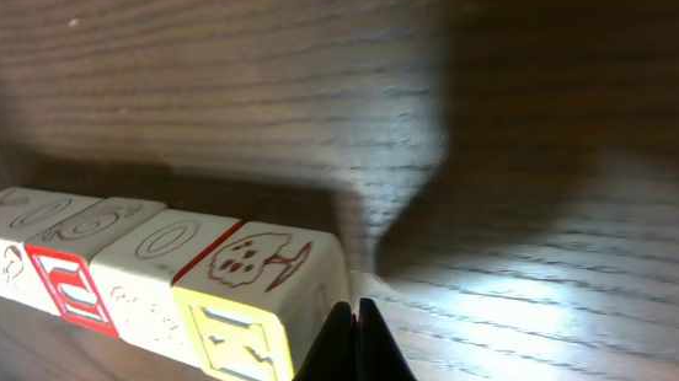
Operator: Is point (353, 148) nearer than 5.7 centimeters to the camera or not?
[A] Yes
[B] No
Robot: [B]
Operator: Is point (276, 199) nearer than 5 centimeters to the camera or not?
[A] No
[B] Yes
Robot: [A]
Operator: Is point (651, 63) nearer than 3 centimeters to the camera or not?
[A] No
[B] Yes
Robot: [A]
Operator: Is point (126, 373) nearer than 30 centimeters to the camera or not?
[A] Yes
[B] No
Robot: [A]
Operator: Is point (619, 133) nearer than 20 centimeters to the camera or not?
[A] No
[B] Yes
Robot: [B]
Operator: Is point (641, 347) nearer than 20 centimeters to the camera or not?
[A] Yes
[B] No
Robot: [A]
